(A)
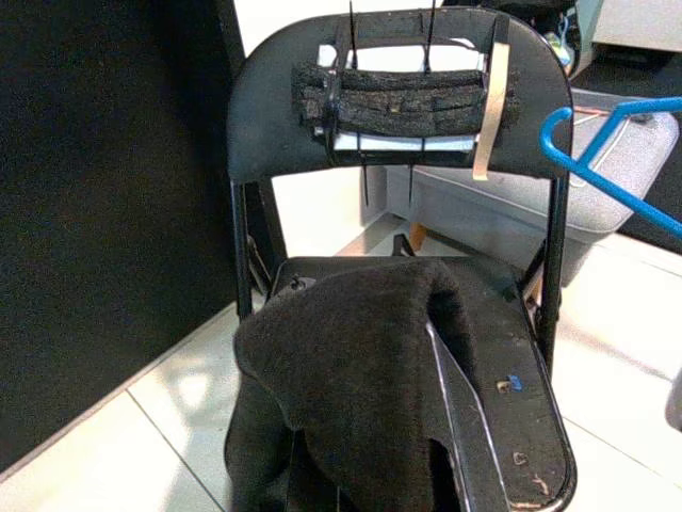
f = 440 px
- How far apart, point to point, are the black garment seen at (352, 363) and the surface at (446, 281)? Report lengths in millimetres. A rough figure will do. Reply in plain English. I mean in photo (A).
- Roughly 30 mm.
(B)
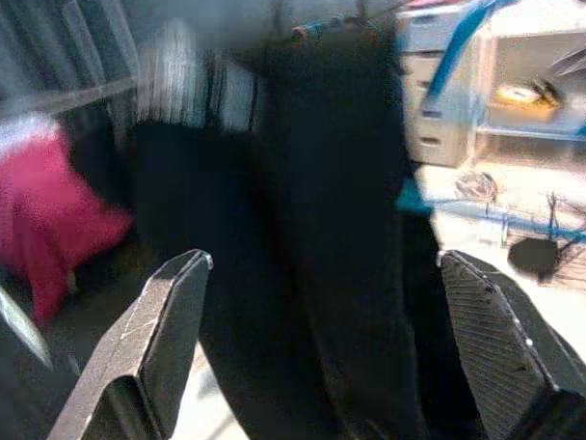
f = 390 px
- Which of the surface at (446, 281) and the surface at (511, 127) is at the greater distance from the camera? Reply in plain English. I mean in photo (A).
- Farther: the surface at (511, 127)
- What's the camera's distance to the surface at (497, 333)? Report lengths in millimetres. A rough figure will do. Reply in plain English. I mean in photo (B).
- I'd estimate 82 mm.
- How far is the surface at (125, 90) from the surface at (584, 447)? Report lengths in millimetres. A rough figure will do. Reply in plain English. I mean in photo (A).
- I'd say 1035 mm.
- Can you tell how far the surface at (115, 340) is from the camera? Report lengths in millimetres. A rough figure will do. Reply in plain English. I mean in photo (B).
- Depth: 75 mm.
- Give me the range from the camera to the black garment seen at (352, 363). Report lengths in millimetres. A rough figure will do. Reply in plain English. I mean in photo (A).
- Looks like 78 mm.
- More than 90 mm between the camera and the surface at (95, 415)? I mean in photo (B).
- no
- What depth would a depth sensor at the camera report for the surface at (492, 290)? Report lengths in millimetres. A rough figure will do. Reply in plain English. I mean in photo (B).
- Roughly 85 mm.
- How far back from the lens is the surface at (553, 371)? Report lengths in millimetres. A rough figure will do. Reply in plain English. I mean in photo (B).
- 67 mm or so.
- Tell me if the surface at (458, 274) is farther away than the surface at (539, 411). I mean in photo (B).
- yes
